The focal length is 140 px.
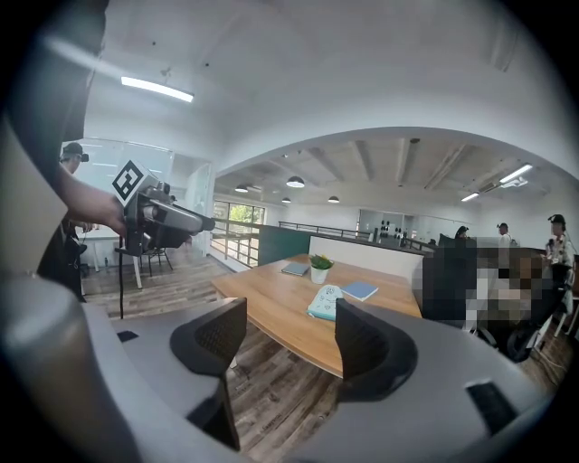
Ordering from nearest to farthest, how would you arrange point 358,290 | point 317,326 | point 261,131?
point 317,326 → point 358,290 → point 261,131

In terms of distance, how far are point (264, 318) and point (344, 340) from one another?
0.465 metres

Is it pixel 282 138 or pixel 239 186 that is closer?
pixel 282 138

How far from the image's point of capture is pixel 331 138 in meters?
1.419

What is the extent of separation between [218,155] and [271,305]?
3702 millimetres

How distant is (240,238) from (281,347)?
283.1cm

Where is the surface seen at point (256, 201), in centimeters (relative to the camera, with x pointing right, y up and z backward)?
(-155.5, 141.7, -600.5)

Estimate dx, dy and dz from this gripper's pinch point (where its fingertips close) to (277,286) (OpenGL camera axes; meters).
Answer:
(-0.065, -0.236, -0.597)

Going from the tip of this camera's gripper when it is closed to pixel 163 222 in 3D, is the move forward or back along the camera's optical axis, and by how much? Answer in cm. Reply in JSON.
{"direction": "forward", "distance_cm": 6.5}

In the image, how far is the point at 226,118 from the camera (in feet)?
7.605

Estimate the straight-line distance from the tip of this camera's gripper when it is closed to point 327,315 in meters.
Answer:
0.471

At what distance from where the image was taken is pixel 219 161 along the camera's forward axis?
2.994 m

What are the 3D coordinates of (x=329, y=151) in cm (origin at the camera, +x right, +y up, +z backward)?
(122.2, 254.3, -383.6)

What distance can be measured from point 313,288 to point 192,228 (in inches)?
26.63

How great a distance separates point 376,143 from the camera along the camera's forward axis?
9.965 ft

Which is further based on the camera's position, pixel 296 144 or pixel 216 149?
pixel 216 149

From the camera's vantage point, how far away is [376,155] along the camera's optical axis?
356.6 centimetres

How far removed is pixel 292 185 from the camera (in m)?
3.730

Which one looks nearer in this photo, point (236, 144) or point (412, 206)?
point (236, 144)

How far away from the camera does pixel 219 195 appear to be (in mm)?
4901

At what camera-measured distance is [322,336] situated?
378mm

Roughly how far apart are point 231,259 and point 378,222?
219.91 inches

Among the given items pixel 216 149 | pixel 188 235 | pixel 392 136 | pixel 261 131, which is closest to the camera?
pixel 188 235

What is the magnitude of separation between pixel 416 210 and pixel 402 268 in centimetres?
521.3

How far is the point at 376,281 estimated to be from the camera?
82.8 centimetres

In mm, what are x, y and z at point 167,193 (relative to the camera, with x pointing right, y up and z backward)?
(-241, 76, -209)

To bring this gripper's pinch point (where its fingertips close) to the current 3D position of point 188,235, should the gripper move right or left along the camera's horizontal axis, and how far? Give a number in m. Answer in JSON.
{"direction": "left", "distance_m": 0.169}
